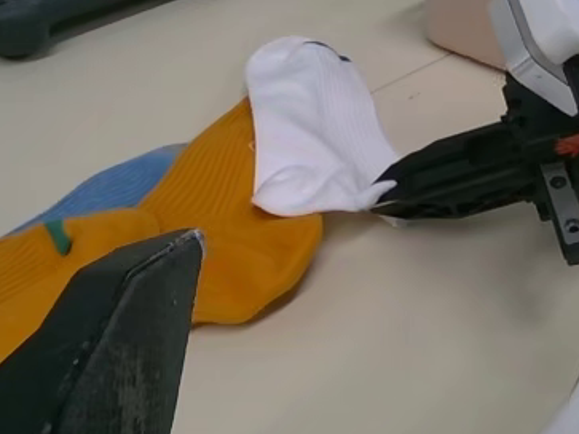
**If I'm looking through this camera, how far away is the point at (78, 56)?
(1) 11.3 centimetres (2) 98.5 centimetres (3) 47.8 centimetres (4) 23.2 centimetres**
(3)

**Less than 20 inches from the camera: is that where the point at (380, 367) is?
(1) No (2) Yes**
(2)

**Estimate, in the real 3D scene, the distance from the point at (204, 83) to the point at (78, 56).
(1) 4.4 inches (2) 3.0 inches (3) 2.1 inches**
(1)

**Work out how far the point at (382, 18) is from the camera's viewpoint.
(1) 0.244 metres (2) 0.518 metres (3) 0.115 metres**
(2)

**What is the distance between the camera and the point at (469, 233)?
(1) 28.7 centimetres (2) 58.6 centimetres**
(1)

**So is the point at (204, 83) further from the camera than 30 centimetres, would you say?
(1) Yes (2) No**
(1)

